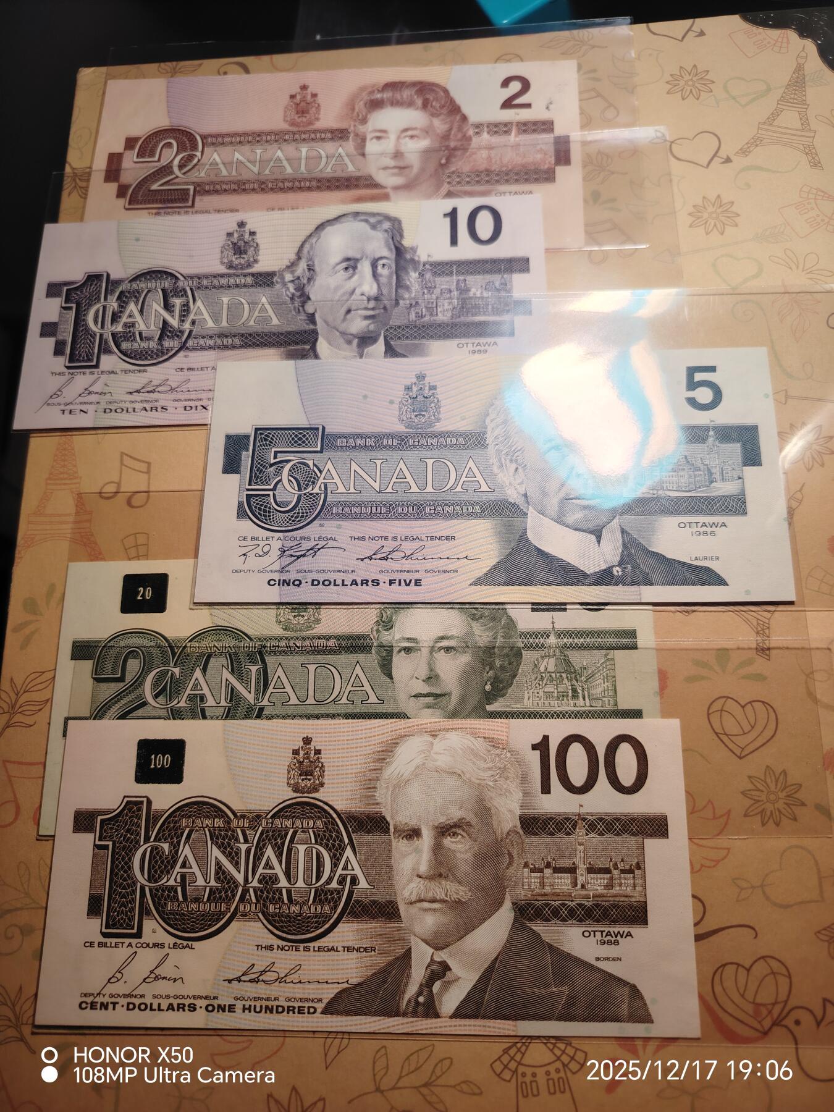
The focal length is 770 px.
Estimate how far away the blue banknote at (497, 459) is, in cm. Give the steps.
Edges: (206, 474), (781, 474)
True size ~ 15.3 cm
Size in the image = 781 - 206 = 575 px
Distance from the camera = focal length * true size / size in the image = 770 * 15.3 / 575 = 20.5 cm
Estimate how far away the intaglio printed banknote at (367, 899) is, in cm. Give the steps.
Edges: (49, 878), (690, 878)
True size ~ 15.3 cm
Size in the image = 690 - 49 = 641 px
Distance from the camera = focal length * true size / size in the image = 770 * 15.3 / 641 = 18.4 cm
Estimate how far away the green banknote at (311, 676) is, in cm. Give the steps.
Edges: (50, 734), (650, 614)
True size ~ 15.3 cm
Size in the image = sqrt((650 - 50)**2 + (734 - 614)**2) = 612 px
Distance from the camera = focal length * true size / size in the image = 770 * 15.3 / 612 = 19.2 cm
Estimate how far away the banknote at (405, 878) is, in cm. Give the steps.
Edges: (51, 874), (691, 874)
True size ~ 15.3 cm
Size in the image = 691 - 51 = 640 px
Distance from the camera = focal length * true size / size in the image = 770 * 15.3 / 640 = 18.4 cm
